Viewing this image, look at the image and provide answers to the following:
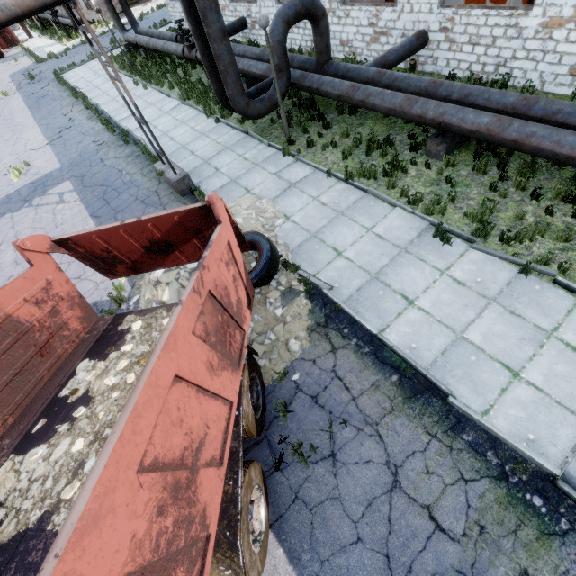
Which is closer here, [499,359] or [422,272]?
[499,359]

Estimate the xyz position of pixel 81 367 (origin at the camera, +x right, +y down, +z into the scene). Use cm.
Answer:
(-305, 118, 426)

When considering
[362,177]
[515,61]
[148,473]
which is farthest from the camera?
[515,61]

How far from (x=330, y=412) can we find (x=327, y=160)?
7.50 meters

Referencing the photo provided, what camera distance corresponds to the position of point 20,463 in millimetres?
3137

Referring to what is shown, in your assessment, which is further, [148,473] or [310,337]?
[310,337]

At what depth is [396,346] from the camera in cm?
523

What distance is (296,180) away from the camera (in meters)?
8.81

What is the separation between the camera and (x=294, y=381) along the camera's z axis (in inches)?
213

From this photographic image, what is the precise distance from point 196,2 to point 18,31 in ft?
231

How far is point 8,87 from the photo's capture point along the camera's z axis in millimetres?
25062

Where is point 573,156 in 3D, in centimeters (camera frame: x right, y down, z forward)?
(566, -261, 571)

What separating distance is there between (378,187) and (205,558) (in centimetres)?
813

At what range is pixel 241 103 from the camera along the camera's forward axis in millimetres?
9258

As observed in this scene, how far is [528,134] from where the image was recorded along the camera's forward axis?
6.12m

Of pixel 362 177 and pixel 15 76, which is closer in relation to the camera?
pixel 362 177

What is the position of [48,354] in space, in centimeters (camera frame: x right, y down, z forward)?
(-361, 100, 434)

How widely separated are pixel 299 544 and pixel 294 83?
505 inches

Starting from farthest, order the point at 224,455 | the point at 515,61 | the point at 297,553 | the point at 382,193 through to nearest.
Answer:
the point at 515,61, the point at 382,193, the point at 297,553, the point at 224,455

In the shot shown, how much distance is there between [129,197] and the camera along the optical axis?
34.2 ft

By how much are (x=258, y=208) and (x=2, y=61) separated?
4849cm

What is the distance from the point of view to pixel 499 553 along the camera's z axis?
3.63 meters

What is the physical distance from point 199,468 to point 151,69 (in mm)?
23556
